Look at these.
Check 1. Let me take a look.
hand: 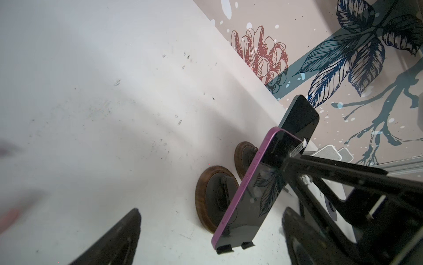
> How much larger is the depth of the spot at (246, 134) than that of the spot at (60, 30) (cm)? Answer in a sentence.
The extra depth of the spot at (246, 134) over the spot at (60, 30) is 17.1 cm.
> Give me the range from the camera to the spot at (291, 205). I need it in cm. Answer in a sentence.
The spot at (291, 205) is at a depth of 36.3 cm.
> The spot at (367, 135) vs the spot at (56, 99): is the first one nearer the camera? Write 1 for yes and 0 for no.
0
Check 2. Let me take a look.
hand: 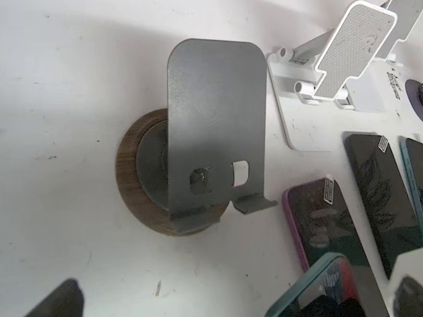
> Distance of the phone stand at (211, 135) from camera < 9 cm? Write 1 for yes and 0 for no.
0
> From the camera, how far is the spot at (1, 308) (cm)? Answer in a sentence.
The camera sees the spot at (1, 308) at a depth of 19.0 cm.
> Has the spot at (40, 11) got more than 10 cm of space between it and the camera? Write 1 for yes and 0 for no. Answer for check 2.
1
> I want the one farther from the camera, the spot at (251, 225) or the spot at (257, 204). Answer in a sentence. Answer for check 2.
Comparing the spot at (257, 204) and the spot at (251, 225), the more distant object is the spot at (251, 225).
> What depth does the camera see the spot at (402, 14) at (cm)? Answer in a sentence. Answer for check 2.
The distance from the camera to the spot at (402, 14) is 35.1 cm.
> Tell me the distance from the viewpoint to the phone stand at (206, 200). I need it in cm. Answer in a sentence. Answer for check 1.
The camera is separated from the phone stand at (206, 200) by 21.1 cm.
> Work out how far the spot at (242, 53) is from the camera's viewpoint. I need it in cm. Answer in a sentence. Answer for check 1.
The spot at (242, 53) lies at roughly 53.3 cm from the camera.
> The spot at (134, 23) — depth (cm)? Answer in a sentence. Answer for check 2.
The photo places the spot at (134, 23) at a depth of 28.8 cm.
